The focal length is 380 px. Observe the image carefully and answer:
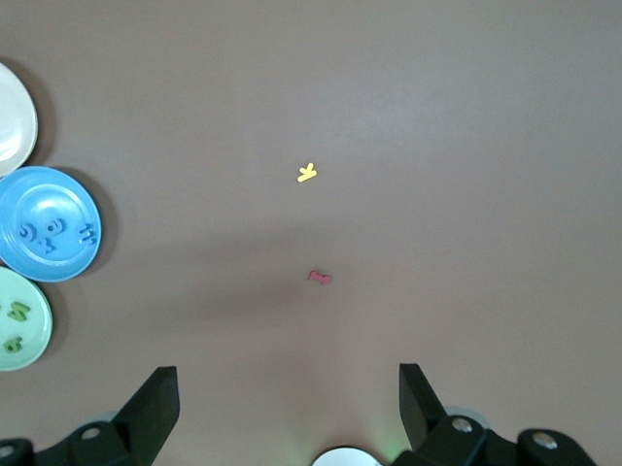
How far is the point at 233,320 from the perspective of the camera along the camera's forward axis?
680mm

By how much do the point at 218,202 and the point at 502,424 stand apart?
0.669m

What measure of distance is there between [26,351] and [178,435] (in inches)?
12.56

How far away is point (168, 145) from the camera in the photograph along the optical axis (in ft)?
2.055

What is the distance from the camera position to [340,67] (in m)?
0.597

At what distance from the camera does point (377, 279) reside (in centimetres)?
65.9

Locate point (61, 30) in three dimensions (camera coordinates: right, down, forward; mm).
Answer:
(-403, -328, 598)

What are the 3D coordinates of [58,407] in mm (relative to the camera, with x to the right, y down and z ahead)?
(-493, 335, 722)

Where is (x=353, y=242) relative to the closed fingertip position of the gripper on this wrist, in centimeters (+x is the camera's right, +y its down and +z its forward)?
(8.0, -4.7, 48.4)

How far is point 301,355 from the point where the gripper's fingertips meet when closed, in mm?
549

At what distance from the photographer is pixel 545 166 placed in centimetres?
61.5

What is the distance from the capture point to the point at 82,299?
68.1 cm

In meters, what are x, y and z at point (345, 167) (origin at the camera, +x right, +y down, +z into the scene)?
(0.054, -0.112, 0.626)

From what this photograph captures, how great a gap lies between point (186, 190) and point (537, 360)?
69.7 centimetres

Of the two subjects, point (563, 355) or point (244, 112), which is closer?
point (244, 112)

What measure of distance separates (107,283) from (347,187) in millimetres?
462

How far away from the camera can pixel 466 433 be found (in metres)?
0.099

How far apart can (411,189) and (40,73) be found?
64.1 cm

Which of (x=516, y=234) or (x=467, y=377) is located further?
(x=467, y=377)

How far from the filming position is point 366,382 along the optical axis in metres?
0.696

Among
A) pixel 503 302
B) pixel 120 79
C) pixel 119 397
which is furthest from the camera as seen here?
pixel 119 397

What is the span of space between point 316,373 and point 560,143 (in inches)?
22.63

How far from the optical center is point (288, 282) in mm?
664

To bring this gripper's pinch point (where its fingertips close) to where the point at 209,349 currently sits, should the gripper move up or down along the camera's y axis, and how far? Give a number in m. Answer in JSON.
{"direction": "down", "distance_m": 0.153}

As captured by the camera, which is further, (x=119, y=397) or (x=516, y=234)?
(x=119, y=397)

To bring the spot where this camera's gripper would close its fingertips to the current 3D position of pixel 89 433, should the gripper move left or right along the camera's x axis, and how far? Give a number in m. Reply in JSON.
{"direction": "left", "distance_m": 0.050}

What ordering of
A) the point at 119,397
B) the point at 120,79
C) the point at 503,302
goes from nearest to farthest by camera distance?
the point at 120,79 → the point at 503,302 → the point at 119,397
